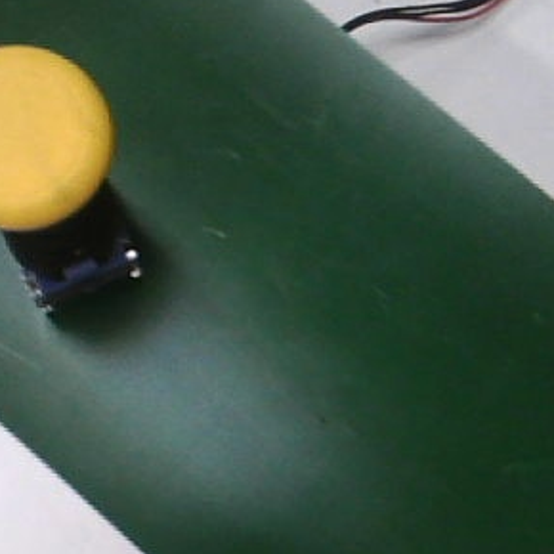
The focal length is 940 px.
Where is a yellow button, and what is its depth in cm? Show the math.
Position in the image: (18, 128)
Opposite edges: (19, 46), (19, 230)
Size in pixels = 230 − 46 = 184 px
Physical size ≈ 3.4 cm
Distance from the camera = focal length × physical size / size in pixels = 940 × 3.4 / 184 = 17.4 cm
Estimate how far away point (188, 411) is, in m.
0.26
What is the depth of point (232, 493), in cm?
25.2
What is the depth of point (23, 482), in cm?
32.4
